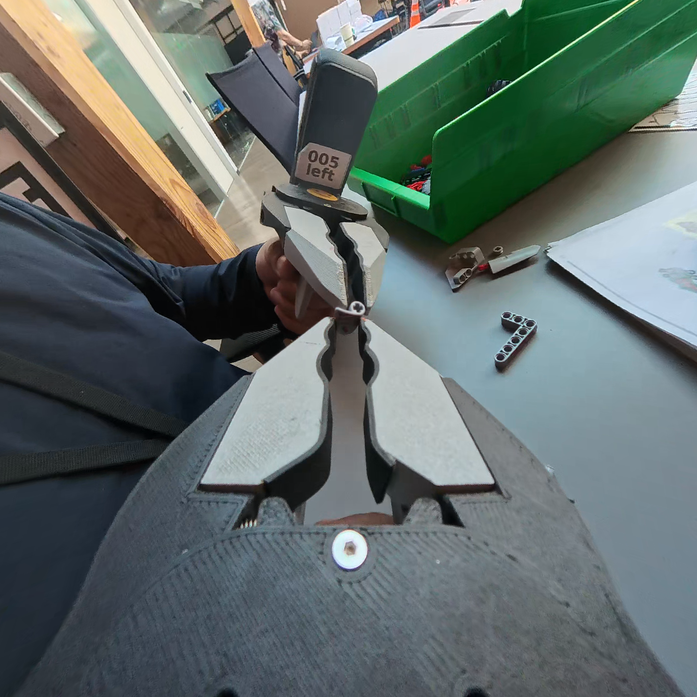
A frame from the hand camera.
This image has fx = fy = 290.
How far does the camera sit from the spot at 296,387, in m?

It's 0.091m away.

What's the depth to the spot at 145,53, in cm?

Maybe 355.3cm.

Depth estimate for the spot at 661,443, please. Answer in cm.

Somewhere near 13.8cm.

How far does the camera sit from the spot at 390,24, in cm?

It's about 209.9cm away.

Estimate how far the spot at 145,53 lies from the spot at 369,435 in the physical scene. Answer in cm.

Roughly 559.1cm.

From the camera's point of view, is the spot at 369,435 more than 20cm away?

No

